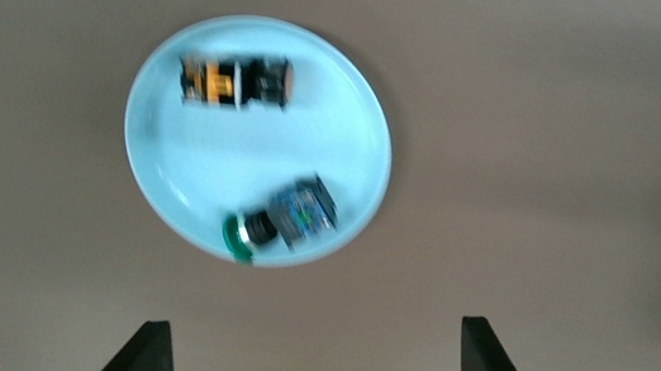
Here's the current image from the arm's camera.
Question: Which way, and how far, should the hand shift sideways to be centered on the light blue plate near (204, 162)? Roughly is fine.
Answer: 4 in to the left

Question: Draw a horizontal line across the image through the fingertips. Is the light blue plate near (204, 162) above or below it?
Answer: above

